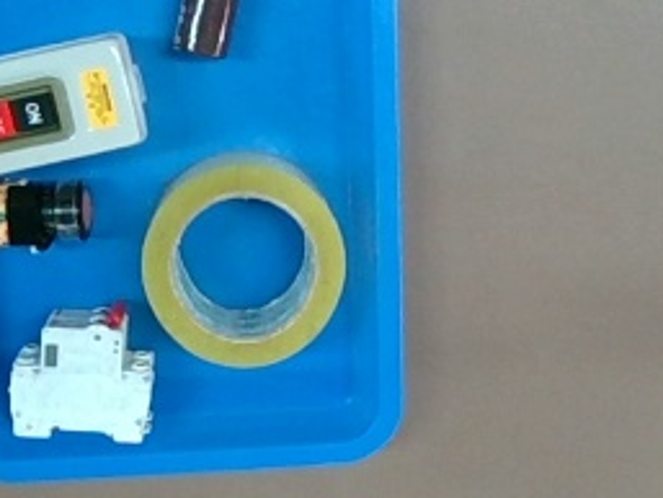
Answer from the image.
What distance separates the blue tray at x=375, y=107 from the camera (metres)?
~0.541 metres
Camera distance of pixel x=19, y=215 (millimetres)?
~532 millimetres
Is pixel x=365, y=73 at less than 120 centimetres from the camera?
Yep
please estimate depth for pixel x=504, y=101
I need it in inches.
~22.8 inches
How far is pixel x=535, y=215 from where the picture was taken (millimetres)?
~598 millimetres
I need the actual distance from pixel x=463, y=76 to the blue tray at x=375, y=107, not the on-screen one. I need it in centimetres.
~6.3 centimetres
